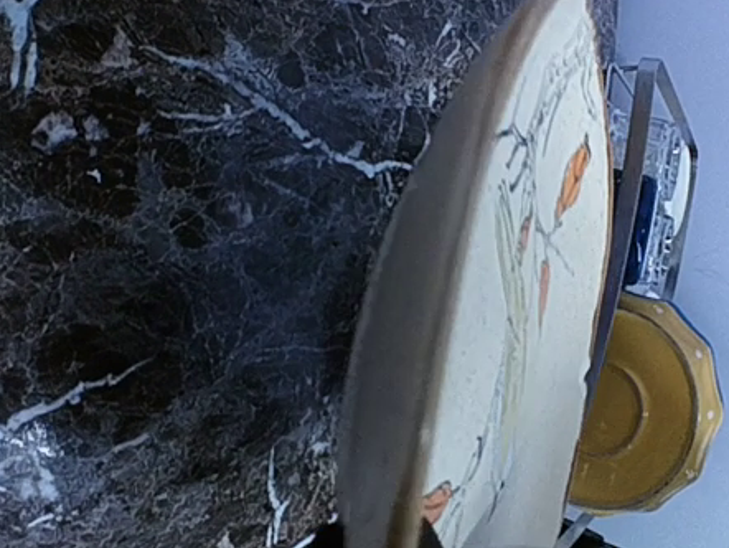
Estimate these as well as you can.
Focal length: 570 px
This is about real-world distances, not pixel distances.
(1) Can you measure pixel (695, 411) to pixel (145, 540)? Roughly is fine.
Solution: 36 cm
(2) Can you measure pixel (630, 236) to pixel (127, 337)? Roughly is fine.
Solution: 30 cm
(3) Can you measure pixel (73, 223) to pixel (695, 502)? Roughly is fine.
Solution: 77 cm
(4) So how far away from us is pixel (142, 311) in this picture? Roughly is fine.
Solution: 21 cm
(5) Range to pixel (695, 411)? Roughly is fine.
Solution: 36 cm
